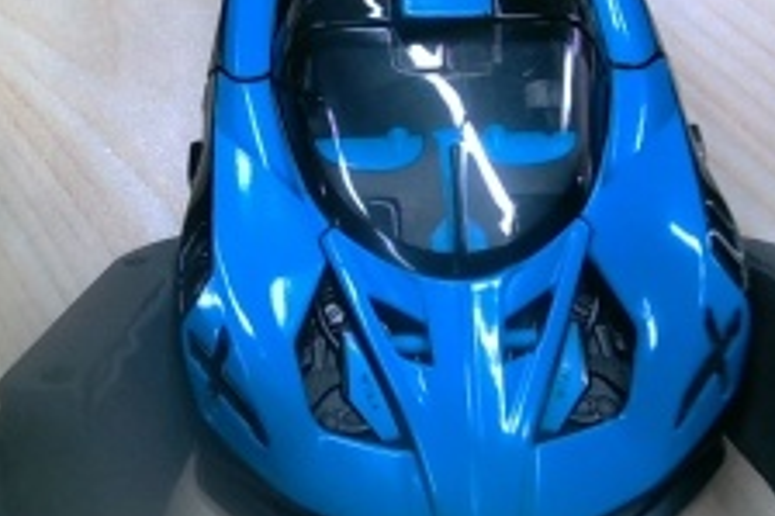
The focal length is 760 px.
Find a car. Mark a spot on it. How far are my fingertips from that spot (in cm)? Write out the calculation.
Where the fingertips would meet: pixel (452, 285), depth ≈ 11.2 cm
Car: pixel (461, 264), depth ≈ 7.5 cm
Forward = object depth - fingertip depth = 7.5 - 11.2 = -3.7 cm
Right of the fingertips ≈ -0.2 cm
Down from the fingertips ≈ -0.4 cm
Straight-line distance = sqrt(forward^2 + right^2 + down^2) = sqrt((-3.7)^2 + (-0.2)^2 + (-0.4)^2) = 3.7 cm
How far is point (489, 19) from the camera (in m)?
0.082
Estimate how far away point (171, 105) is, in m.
0.130
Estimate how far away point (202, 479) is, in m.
0.091
